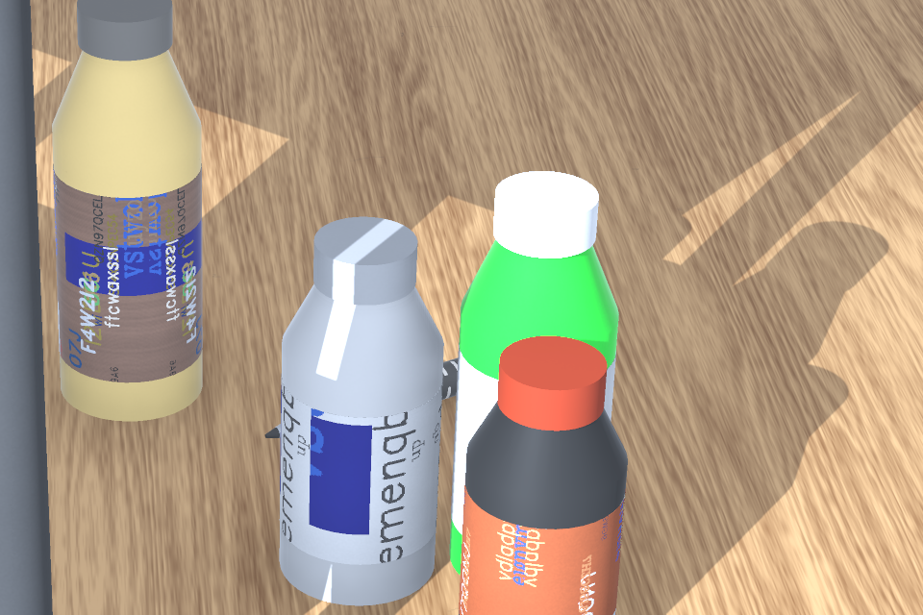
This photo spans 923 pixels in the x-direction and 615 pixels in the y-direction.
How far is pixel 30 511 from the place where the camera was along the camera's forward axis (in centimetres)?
65.1

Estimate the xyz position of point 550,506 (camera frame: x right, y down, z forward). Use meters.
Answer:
(0.025, 0.055, 0.782)

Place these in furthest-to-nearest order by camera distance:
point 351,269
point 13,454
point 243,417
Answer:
point 243,417
point 351,269
point 13,454

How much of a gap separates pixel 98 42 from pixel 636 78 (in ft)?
1.19

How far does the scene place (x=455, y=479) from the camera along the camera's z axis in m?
0.86

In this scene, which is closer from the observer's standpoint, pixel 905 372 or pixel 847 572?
pixel 847 572

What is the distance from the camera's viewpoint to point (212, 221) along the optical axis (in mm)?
1065

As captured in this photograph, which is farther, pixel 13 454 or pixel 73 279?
pixel 73 279

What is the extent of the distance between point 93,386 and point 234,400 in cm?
4.9

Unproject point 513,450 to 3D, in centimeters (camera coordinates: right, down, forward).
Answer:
(1.5, 4.0, 78.3)

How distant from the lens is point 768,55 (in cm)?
122.0

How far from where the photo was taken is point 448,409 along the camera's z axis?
953mm

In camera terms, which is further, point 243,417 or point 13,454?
point 243,417

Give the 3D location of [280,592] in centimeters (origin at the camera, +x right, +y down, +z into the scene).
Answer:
(-5.5, 8.6, 85.6)

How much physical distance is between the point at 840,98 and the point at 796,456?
0.944 ft

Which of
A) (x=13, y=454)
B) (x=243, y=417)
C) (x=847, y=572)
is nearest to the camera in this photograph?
(x=13, y=454)

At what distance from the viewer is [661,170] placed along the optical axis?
3.667ft

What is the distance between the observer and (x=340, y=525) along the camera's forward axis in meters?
0.84

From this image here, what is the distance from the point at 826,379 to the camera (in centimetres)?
98.1

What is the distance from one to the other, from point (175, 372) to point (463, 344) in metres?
0.14

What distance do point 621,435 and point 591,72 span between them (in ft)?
0.95

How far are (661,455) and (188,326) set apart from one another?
0.16m

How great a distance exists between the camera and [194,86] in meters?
1.17
